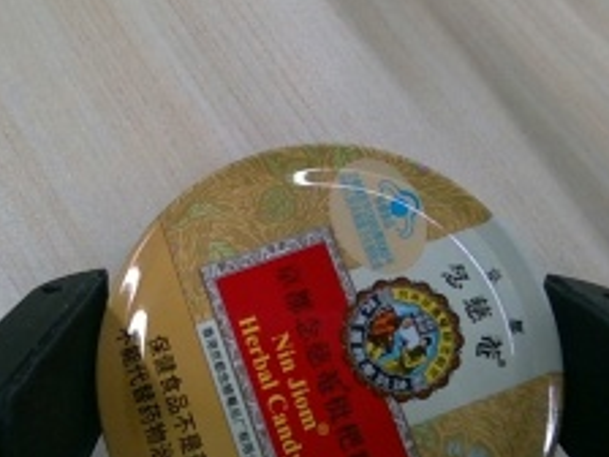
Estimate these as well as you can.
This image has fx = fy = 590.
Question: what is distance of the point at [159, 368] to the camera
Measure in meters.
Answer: The point at [159, 368] sits about 0.073 m away.

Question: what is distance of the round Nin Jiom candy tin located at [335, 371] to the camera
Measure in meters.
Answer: The round Nin Jiom candy tin located at [335, 371] sits about 0.075 m away.

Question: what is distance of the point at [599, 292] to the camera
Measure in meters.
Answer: The point at [599, 292] sits about 0.087 m away.

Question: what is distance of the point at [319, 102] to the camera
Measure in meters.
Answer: The point at [319, 102] sits about 0.124 m away.

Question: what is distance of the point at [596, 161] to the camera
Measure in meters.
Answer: The point at [596, 161] sits about 0.126 m away.

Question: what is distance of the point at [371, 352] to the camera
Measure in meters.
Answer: The point at [371, 352] sits about 0.076 m away.

